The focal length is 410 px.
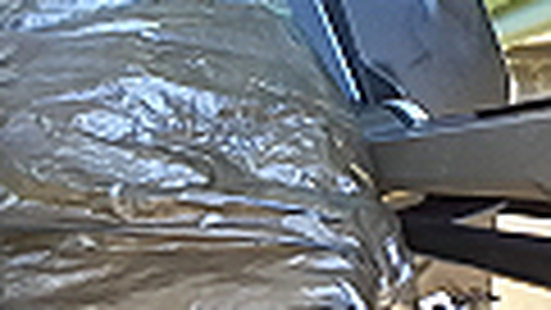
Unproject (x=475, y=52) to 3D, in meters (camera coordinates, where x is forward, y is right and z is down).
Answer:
(0.560, 0.274, -0.141)

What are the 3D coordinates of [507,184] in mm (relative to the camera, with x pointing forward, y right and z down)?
(188, 105, 13)

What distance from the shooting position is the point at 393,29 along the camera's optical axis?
0.519 meters

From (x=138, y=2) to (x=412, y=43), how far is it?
405 millimetres

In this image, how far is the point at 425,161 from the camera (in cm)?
20.4

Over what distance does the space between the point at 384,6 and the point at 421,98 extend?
12.5cm

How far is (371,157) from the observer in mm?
228

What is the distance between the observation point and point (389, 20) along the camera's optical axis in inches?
20.42

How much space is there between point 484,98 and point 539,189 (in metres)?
0.426

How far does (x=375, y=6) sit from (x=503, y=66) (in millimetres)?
214

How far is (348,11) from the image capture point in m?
0.502

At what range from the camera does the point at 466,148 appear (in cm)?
19.8

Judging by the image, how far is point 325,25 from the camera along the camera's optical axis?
0.529 meters

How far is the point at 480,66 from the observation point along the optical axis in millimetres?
561

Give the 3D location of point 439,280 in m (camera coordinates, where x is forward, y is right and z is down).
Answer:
(0.507, 0.198, 0.151)

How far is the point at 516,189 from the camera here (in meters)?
0.186

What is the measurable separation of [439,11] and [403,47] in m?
0.083
